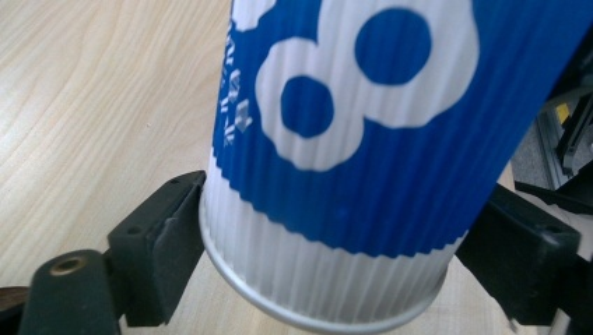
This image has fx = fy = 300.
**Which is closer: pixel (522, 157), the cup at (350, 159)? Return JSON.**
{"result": "cup at (350, 159)"}

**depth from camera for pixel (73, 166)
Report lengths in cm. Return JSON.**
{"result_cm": 19.9}

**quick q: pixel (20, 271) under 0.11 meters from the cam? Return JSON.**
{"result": false}

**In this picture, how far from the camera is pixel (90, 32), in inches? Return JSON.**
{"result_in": 10.1}

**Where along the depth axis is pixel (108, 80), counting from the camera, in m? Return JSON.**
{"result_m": 0.235}

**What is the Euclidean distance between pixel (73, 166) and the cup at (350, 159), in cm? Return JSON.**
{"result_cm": 21.9}

